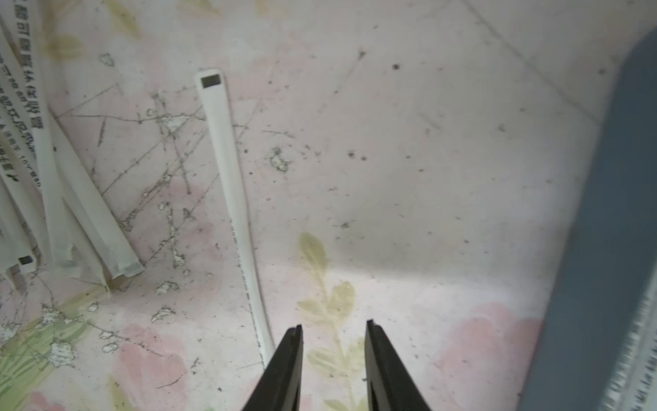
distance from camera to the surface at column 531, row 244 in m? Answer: Roughly 0.118 m from the viewpoint.
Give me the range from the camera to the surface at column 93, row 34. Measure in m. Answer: It's 0.136 m away.
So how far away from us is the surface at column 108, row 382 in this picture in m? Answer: Looks like 0.184 m.
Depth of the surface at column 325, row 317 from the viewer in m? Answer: 0.144 m from the camera.
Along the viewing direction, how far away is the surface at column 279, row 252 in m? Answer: About 0.142 m.
